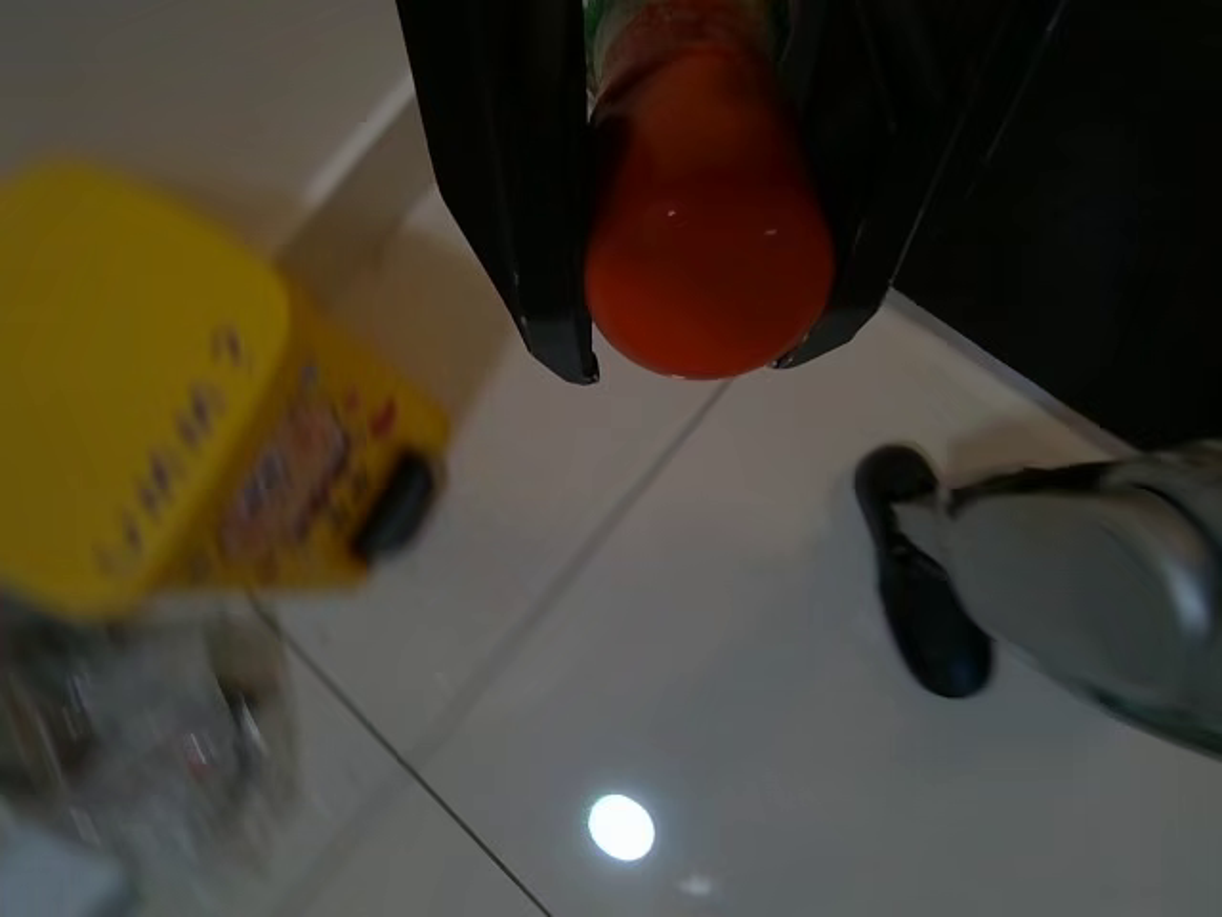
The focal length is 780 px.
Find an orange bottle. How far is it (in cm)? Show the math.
Pixel: (711, 262)
Edge pixels: (598, 189), (812, 189)
Apparent span = 812 - 598 = 214 px
Physical span ~ 2.0 cm
Depth = focal length * physical span / apparent span = 780 * 2.0 / 214 = 7.3 cm
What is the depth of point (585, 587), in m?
0.642
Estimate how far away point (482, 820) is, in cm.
63.8
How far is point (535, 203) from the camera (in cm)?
6.7
